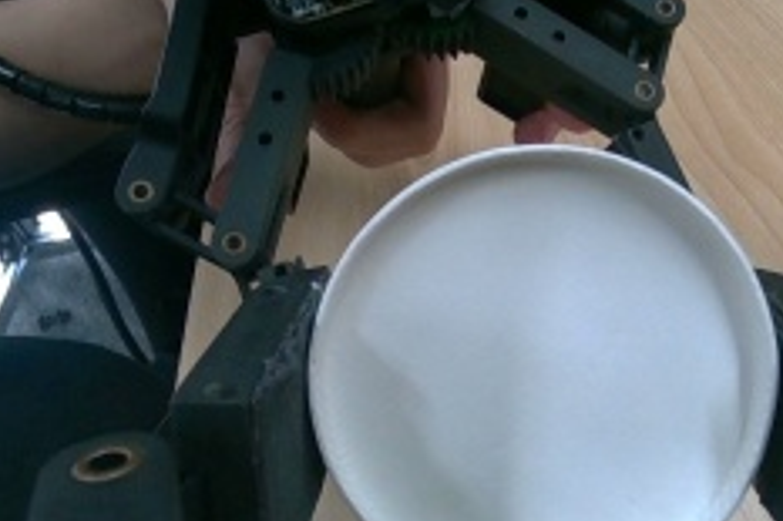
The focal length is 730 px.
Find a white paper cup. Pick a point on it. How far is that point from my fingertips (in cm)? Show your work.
Where the fingertips would meet: at (523, 321), depth: about 11.2 cm
White paper cup: at (542, 357), depth: about 8.7 cm
Ahead = object depth - fingertip depth = 8.7 - 11.2 = -2.5 cm
Right of the fingertips: about 0.0 cm
Down from the fingertips: about 0.3 cm
Distance = sqrt(ahead^2 + right^2 + down^2) = sqrt((-2.5)^2 + 0.0^2 + 0.3^2) = 2.5 cm
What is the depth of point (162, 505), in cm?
6.1
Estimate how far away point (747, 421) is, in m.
0.085
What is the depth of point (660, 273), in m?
0.088
